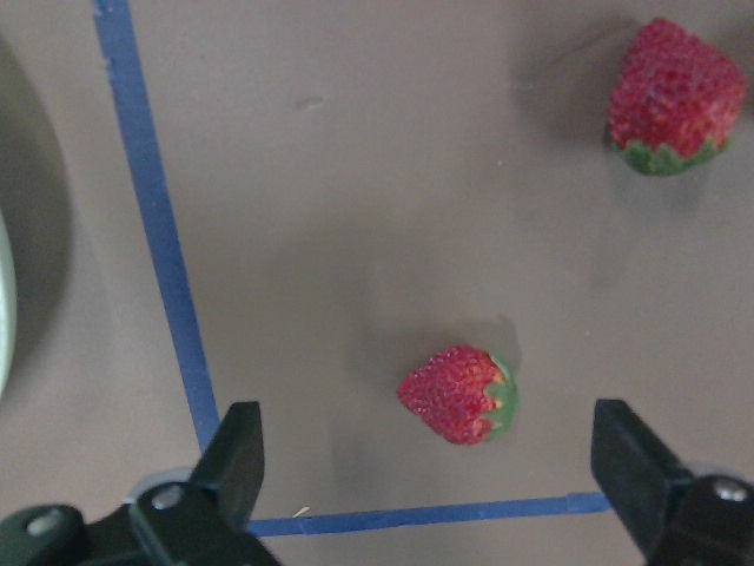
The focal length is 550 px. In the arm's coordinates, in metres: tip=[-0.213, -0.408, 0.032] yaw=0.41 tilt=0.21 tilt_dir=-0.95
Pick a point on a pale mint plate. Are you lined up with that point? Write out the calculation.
Pale mint plate: at (6, 258)
Where the gripper would land: (419, 370)
Error right in the picture ≈ -0.112 m
Error up in the picture ≈ 0.048 m
Picture right, in the arm's axes = (cos(yaw), sin(yaw)) = (cos(0.41), sin(0.41)) = (0.917, 0.399)
Picture up, in the arm's axes = (-sin(yaw), cos(yaw)) = (-0.399, 0.917)
Move = error right × picture right + error up × picture up = -0.112 × (0.917, 0.399) + 0.048 × (-0.399, 0.917) = (-0.122, -0.001) m
Goal = tip + move = (-0.213, -0.408) + (-0.122, -0.001) = (-0.335, -0.409) m
Length of the move = √((-0.122)² + (-0.001)²) = 0.122 m
Lined up (within 0.02 m)? 0.122 ≥ 0.02, so no
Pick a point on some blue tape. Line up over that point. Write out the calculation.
Blue tape: at (113, 22)
Where the gripper would land: (419, 370)
Error right in the picture ≈ -0.081 m
Error up in the picture ≈ 0.105 m
Picture right, in the arm's axes = (cos(yaw), sin(yaw)) = (cos(0.41), sin(0.41)) = (0.917, 0.399)
Picture up, in the arm's axes = (-sin(yaw), cos(yaw)) = (-0.399, 0.917)
Move = error right × picture right + error up × picture up = -0.081 × (0.917, 0.399) + 0.105 × (-0.399, 0.917) = (-0.116, 0.064) m
Goal = tip + move = (-0.213, -0.408) + (-0.116, 0.064) = (-0.329, -0.344) m
Length of the move = √((-0.116)² + 0.064²) = 0.132 m
Lined up before moving (within 0.02 m)? 0.132 ≥ 0.02, so no
